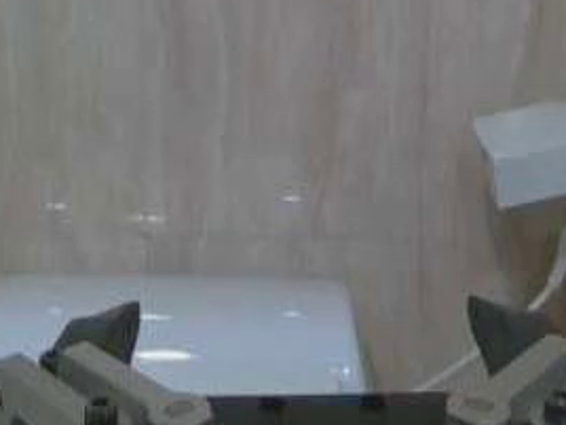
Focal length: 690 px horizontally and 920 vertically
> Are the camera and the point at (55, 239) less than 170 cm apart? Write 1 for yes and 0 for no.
1
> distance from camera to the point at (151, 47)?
Approx. 0.686 m.
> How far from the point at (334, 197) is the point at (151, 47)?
Approx. 0.223 m.
